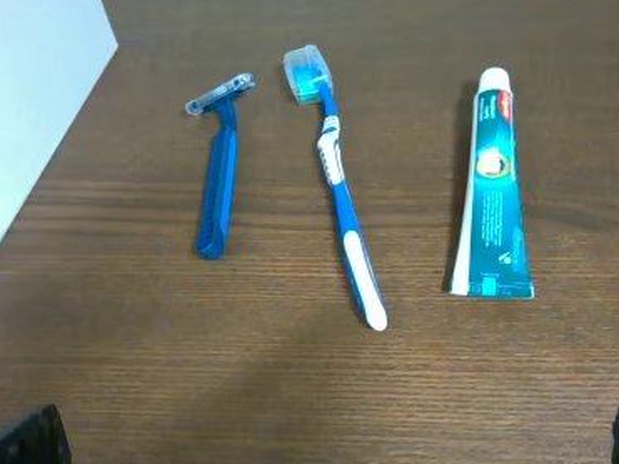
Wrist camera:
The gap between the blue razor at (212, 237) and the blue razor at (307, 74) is 2.0 cm.
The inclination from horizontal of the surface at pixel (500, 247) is 15 deg.
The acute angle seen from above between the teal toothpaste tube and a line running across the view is 84 deg.
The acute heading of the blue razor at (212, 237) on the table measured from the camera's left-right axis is 87 deg.
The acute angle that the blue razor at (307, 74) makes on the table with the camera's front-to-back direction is 8 deg.
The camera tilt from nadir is 38 deg.
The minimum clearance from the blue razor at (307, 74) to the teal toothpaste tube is 3.2 cm.
